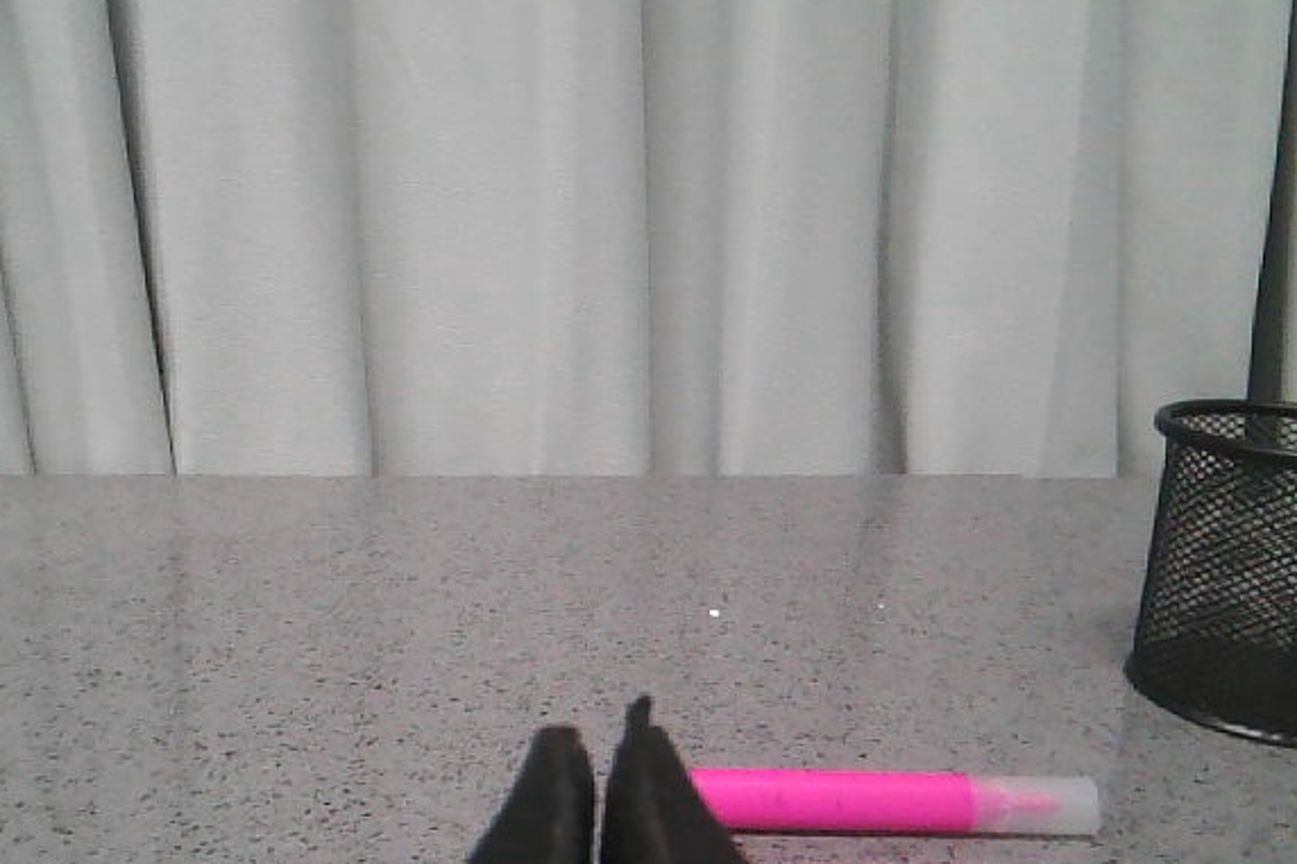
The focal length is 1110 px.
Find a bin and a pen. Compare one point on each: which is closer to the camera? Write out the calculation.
Bin: at (1241, 565), depth ≈ 35.9 cm
Pen: at (883, 801), depth ≈ 30.4 cm
Depths: 30.4 < 35.9
Answer: pen
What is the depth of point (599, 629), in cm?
43.5
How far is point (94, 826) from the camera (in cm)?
30.4
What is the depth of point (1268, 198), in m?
0.67
